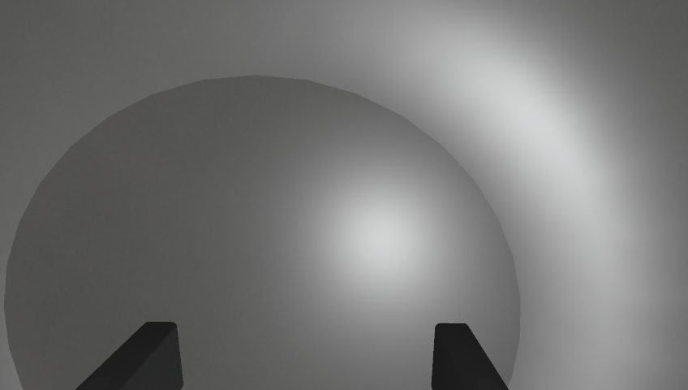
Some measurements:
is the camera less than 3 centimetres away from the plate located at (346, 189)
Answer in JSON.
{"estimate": false}
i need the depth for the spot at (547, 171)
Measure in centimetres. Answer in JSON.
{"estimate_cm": 7.4}
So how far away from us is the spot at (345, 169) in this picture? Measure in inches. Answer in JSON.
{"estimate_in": 3.0}
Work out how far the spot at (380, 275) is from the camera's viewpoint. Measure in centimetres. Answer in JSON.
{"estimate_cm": 8.3}
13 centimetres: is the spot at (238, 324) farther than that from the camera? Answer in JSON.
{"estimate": false}
